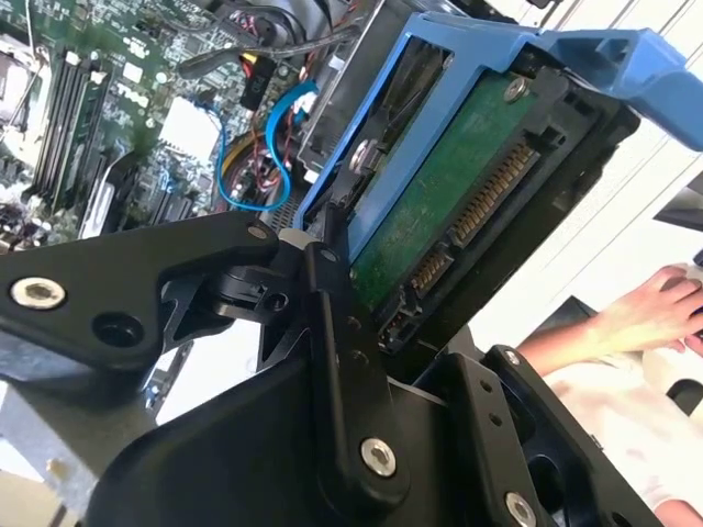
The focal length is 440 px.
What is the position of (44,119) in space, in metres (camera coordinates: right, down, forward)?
(-0.266, -0.124, 0.375)

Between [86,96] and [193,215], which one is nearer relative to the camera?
[86,96]

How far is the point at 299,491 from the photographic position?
0.062 meters

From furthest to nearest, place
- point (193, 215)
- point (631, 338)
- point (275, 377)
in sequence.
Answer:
point (631, 338), point (193, 215), point (275, 377)

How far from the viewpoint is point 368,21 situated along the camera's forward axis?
0.232m

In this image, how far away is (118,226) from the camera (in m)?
0.434

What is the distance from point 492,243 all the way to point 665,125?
0.123 ft

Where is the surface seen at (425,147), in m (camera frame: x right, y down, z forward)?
(0.021, -0.032, 0.121)

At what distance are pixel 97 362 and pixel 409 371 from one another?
0.078 m

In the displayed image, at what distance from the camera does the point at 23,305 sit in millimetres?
61

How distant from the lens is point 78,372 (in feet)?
0.200

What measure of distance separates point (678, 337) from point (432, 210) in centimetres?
65.7

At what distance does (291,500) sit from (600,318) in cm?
68.5

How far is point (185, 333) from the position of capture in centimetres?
9.8

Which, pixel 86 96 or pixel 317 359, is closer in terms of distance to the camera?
pixel 317 359

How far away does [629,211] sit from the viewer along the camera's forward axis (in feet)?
1.469

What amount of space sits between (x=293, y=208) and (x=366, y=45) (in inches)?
5.54

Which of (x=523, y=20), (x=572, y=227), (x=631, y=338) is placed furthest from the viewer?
(x=631, y=338)

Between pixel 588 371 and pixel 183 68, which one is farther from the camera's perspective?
pixel 588 371

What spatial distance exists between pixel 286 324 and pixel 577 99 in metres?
0.081

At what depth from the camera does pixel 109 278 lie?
0.241 feet

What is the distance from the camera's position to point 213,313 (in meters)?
0.105

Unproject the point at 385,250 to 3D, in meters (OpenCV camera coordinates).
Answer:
(0.010, -0.003, 0.123)
